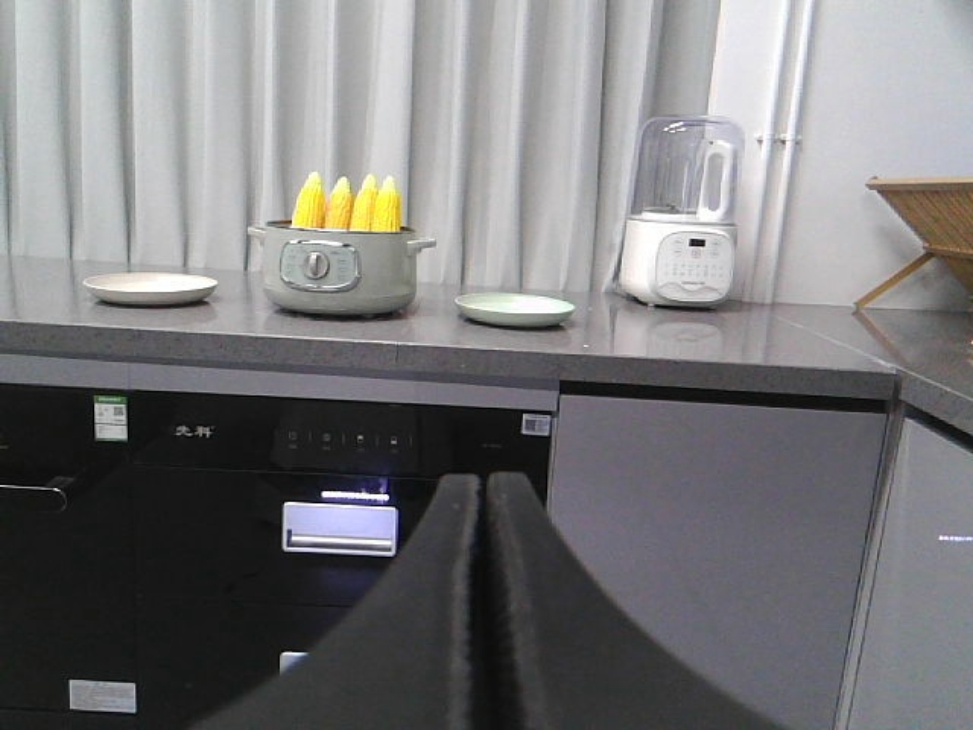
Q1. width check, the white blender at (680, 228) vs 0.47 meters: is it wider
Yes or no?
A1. No

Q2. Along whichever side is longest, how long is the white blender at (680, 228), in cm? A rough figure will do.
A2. 36

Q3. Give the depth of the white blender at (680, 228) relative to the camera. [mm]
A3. 1379

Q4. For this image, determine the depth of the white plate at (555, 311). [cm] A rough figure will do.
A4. 121

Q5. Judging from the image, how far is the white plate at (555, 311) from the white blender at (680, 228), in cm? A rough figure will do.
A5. 34

